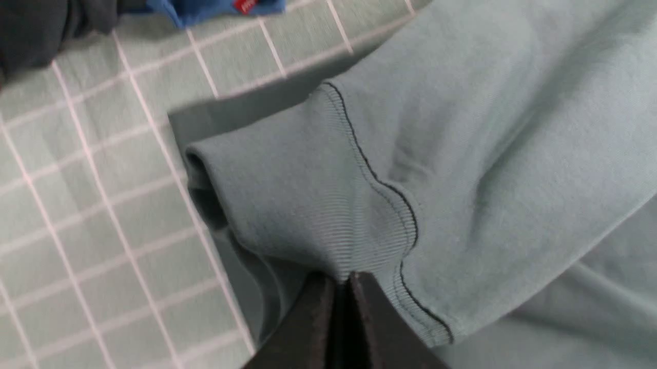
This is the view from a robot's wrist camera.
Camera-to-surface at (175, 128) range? 30.3 cm
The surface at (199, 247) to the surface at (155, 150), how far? 6.9 cm
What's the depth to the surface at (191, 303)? 29.9 cm
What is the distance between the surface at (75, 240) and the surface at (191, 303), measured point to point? 8.6 cm
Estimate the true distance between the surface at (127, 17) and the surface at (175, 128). 8.0 cm
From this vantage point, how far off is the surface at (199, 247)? 30.1 cm
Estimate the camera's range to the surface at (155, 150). 30.3 cm
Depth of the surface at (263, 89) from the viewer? 29.9 cm
